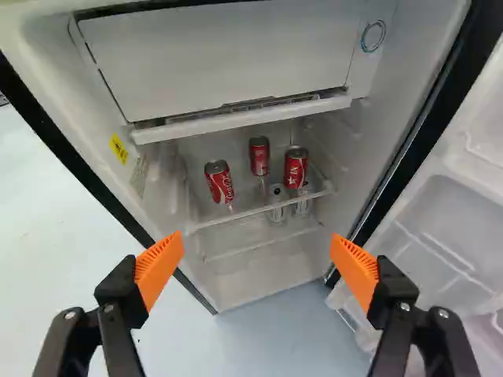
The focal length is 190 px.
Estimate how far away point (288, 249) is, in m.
0.750
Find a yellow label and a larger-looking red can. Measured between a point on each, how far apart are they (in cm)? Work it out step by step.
Yellow label: pixel (115, 145), depth: about 22.4 cm
Larger-looking red can: pixel (259, 143), depth: about 48.9 cm
Difference in the image plane: about 19.2 cm
Depth difference = 48.9 - 22.4 = 26.5 cm
Straight-line distance = sqrt(difference in the image plane^2 + depth difference^2) = sqrt(19.2^2 + 26.5^2) = 32.7 cm
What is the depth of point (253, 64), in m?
0.242
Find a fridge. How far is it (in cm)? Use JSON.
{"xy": [140, 92], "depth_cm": 22.4}
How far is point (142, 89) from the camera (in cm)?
22.3
